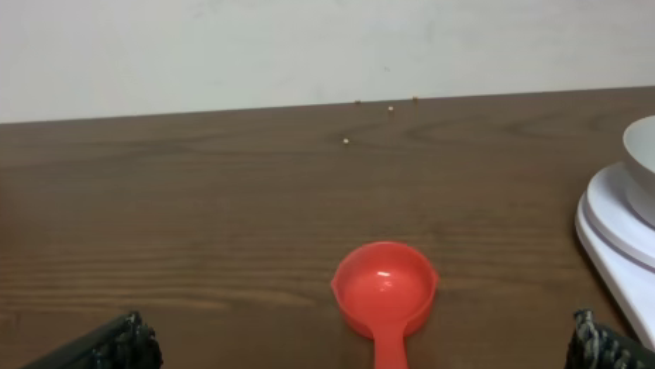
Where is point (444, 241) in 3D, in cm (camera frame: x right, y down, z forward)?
(9.2, 4.5, 35.3)

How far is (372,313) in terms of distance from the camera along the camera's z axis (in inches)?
11.41

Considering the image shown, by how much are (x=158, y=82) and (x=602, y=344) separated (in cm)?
61.2

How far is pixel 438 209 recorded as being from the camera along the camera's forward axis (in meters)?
0.390

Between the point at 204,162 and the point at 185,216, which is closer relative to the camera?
the point at 185,216

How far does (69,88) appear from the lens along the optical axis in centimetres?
62.1

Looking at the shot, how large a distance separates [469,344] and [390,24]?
0.404 meters

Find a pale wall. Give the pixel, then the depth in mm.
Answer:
(362, 16), 548 mm

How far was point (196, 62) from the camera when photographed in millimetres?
592

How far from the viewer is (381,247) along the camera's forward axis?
306 millimetres

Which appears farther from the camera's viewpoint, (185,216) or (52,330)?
(185,216)

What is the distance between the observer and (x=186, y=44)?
580 mm

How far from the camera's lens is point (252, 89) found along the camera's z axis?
0.607 metres

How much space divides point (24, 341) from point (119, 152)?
0.892ft

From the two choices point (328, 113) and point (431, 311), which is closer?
point (431, 311)

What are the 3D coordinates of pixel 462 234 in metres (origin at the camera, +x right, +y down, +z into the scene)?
(0.109, 0.040, 0.359)

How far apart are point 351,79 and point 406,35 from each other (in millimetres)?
88

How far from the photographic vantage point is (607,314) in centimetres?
27.6
